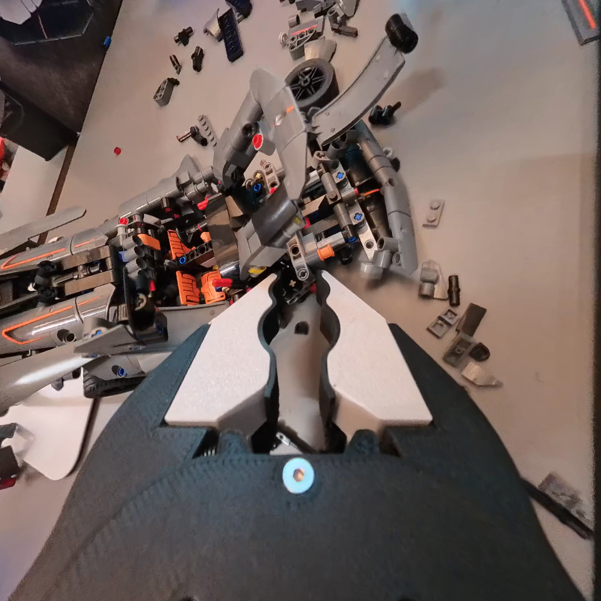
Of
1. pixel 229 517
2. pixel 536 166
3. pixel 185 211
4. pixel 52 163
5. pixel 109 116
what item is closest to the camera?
pixel 229 517

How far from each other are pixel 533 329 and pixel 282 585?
14.6cm

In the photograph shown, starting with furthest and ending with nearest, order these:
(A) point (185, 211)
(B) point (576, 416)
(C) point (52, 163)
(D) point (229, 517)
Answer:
(C) point (52, 163) > (A) point (185, 211) > (B) point (576, 416) > (D) point (229, 517)

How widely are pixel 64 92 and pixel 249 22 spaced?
0.840 feet

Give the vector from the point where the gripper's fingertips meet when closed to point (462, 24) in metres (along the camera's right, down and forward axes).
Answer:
(0.106, -0.165, 0.014)

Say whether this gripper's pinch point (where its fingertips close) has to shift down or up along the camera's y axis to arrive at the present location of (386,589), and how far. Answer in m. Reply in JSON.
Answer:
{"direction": "down", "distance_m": 0.058}

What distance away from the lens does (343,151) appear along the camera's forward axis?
0.147 metres

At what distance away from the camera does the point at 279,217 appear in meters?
0.105

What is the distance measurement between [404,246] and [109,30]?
526 mm

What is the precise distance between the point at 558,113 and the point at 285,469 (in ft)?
0.697

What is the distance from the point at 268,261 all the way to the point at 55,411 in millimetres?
275

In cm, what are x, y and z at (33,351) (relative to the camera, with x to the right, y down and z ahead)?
(-15.1, 2.9, 14.2)

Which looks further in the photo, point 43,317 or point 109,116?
point 109,116

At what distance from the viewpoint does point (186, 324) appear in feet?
0.444

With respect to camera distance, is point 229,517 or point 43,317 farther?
point 43,317

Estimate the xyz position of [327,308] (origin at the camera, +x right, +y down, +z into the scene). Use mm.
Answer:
(11, 3, 103)

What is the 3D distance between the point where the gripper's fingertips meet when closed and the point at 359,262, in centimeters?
3.9

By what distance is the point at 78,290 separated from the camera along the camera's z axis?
13.9 centimetres

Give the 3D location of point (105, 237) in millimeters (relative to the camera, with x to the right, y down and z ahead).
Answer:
(-117, -38, 150)

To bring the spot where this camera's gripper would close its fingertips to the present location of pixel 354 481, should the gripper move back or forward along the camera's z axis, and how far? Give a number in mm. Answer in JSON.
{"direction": "back", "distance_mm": 103}

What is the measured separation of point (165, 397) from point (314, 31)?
0.282 meters

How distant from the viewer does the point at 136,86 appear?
0.304 metres

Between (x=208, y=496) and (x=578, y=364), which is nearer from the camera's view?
(x=208, y=496)

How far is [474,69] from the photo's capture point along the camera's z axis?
0.513 ft

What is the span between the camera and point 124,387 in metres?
0.168

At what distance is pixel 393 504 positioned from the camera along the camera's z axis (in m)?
0.045

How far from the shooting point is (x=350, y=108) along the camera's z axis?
128mm
